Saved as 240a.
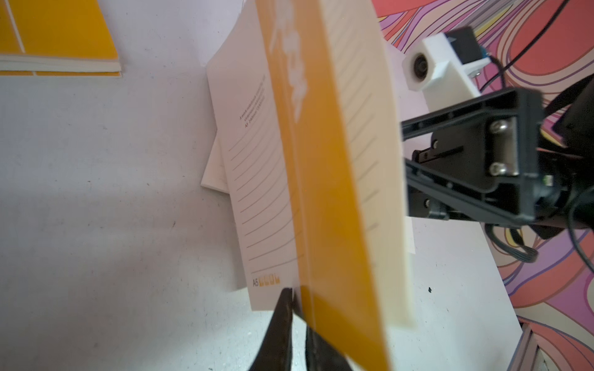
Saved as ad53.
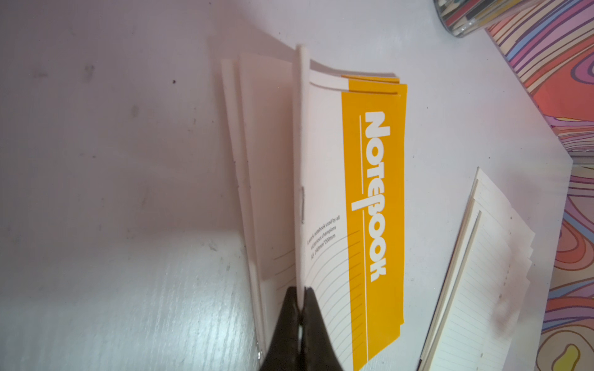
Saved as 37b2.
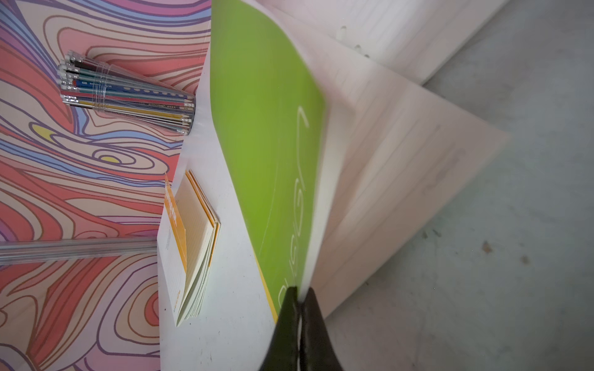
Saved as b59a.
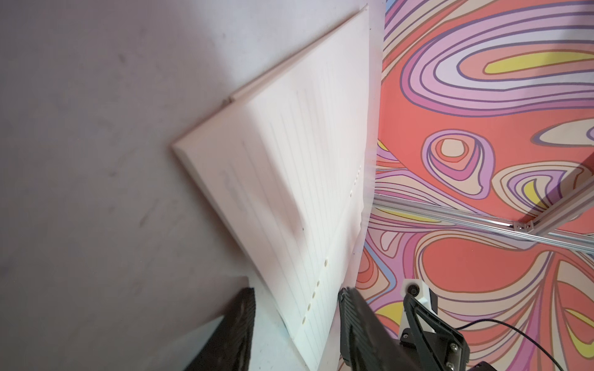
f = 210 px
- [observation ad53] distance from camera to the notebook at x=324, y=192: 13.3 cm
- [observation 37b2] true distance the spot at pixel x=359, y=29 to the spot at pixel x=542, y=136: 9.6 cm
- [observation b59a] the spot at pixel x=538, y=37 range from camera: 31.5 cm
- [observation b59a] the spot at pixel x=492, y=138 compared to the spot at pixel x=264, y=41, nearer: The spot at pixel x=264, y=41
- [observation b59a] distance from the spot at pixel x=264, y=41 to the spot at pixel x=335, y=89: 7.9 cm
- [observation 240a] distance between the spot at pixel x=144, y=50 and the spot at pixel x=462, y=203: 25.1 cm
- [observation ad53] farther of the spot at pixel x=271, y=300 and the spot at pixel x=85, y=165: The spot at pixel x=271, y=300
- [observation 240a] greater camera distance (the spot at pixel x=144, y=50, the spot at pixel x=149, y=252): The spot at pixel x=144, y=50
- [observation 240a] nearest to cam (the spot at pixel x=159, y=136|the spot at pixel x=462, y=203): The spot at pixel x=462, y=203
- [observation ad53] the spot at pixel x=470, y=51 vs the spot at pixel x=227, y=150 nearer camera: The spot at pixel x=227, y=150
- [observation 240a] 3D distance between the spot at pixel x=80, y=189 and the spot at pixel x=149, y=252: 5.2 cm
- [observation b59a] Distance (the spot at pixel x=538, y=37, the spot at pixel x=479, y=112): 13.6 cm
